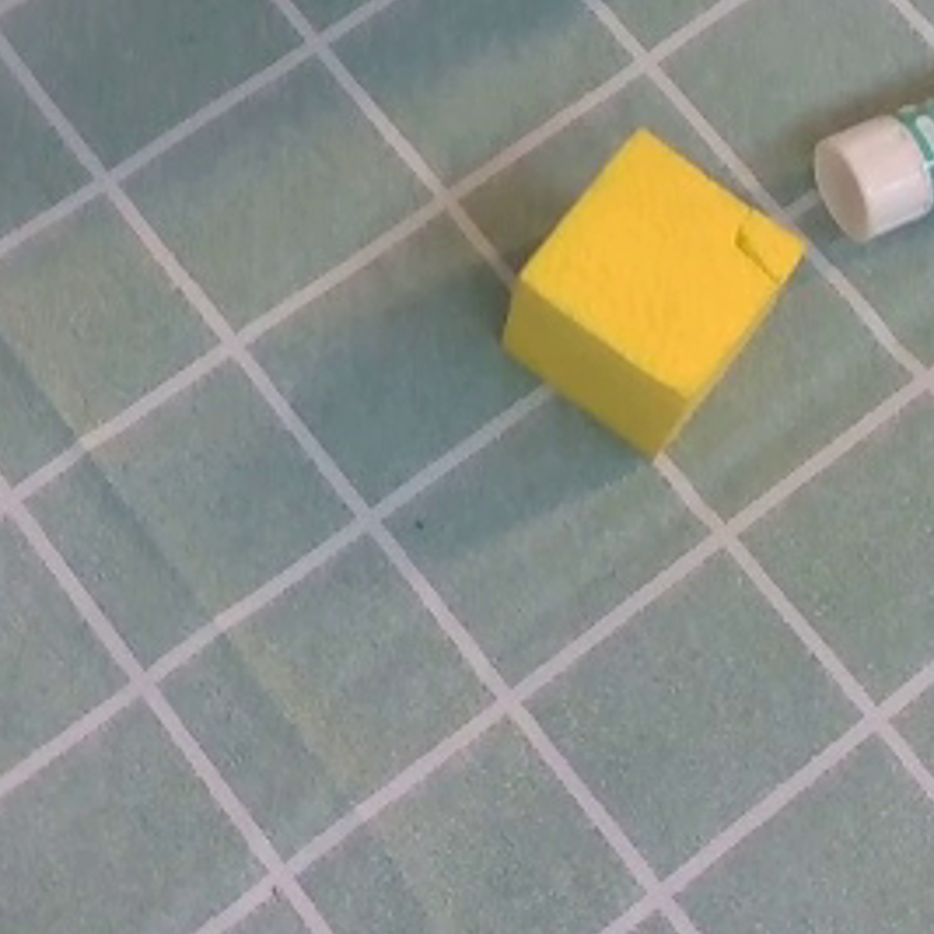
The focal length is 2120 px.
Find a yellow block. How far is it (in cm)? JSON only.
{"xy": [659, 274], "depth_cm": 35.2}
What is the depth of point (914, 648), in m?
0.370
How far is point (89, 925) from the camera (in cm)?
34.5
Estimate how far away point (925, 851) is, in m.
0.358
